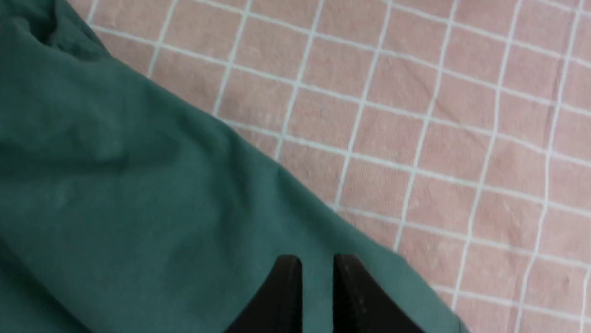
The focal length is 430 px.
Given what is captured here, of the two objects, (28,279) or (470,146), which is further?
(470,146)

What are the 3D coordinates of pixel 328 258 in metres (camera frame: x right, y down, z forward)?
(0.022, 0.060, 0.279)

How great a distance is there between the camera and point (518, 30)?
31.5 cm

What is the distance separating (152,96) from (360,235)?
0.159 m

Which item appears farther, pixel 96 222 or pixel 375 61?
pixel 375 61

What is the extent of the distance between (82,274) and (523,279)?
0.291 m

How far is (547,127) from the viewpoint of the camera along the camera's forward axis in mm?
309

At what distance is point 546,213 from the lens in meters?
0.303

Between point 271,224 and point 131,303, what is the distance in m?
0.097

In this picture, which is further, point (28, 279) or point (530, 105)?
point (530, 105)

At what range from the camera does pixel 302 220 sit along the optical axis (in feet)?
0.916

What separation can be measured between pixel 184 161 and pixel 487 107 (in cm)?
21.4

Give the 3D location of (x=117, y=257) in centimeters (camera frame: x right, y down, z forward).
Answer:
(-10.9, 5.6, 26.6)

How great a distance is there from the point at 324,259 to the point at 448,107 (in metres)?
0.139

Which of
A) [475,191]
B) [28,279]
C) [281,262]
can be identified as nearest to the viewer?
[281,262]

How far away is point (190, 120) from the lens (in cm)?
27.1

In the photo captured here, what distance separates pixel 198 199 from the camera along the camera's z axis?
0.908 feet

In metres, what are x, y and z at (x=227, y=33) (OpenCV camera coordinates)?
(-0.046, -0.089, 0.292)

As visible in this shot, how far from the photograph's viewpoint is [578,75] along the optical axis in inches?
12.46

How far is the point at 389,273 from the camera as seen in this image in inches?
10.93

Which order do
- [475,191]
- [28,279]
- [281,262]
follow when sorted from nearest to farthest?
[281,262] → [28,279] → [475,191]

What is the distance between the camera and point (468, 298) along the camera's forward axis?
291mm

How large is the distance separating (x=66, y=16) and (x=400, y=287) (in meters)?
0.270
